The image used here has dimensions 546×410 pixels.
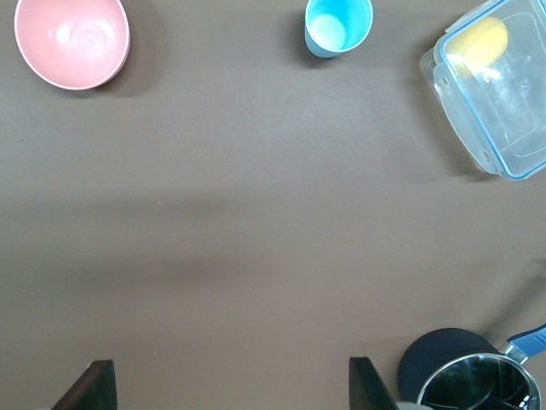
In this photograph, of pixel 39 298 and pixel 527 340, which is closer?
pixel 527 340

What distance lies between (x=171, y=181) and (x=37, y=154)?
187 millimetres

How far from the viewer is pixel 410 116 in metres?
0.55

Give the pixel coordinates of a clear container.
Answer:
[509, 79]

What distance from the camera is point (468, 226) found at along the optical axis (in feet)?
1.90

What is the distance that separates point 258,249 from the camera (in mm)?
569

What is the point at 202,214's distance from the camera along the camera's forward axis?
0.56 metres

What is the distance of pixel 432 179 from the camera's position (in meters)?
0.57

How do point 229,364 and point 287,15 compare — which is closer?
point 287,15

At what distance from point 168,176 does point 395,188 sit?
0.32 m

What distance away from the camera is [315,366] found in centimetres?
60.2

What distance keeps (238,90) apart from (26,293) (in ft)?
1.39

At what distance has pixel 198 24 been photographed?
0.52 metres

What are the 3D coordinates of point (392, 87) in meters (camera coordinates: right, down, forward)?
(0.161, -0.158, 0.546)

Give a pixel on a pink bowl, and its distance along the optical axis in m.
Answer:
[73, 29], 0.502 m

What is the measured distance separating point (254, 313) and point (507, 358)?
346mm

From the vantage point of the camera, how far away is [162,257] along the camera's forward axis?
1.850ft

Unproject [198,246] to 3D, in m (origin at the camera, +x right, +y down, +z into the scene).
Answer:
(-0.107, 0.059, 0.564)

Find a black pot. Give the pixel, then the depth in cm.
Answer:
[472, 386], 58.7 cm
